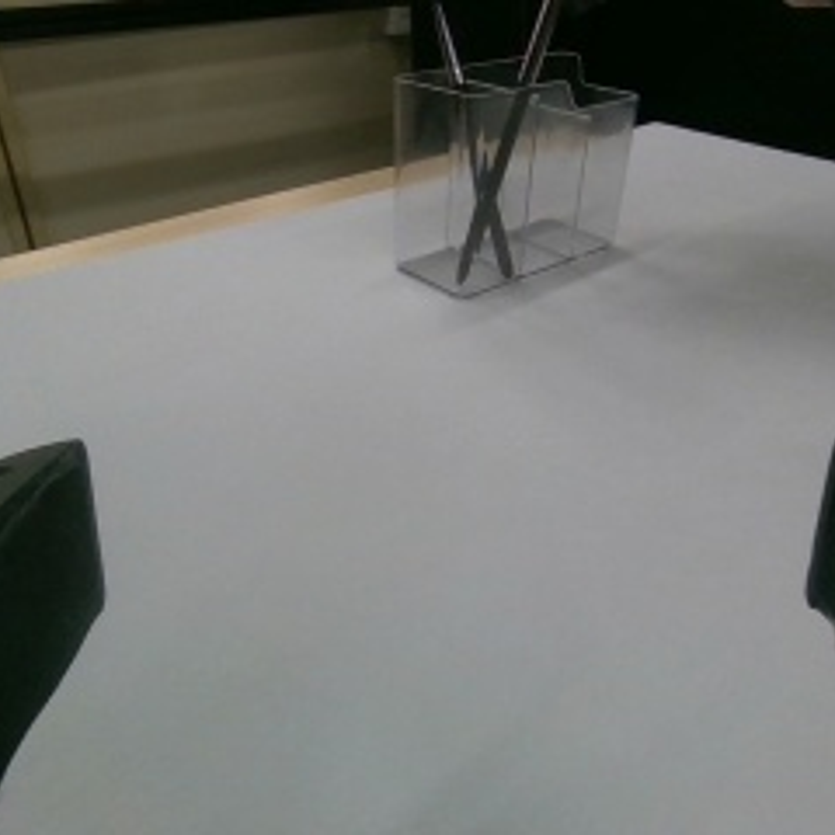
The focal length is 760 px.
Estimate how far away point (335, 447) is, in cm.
28.7
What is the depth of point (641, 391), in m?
0.32
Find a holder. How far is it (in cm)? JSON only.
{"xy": [551, 130], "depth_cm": 37.1}
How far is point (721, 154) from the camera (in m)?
0.60
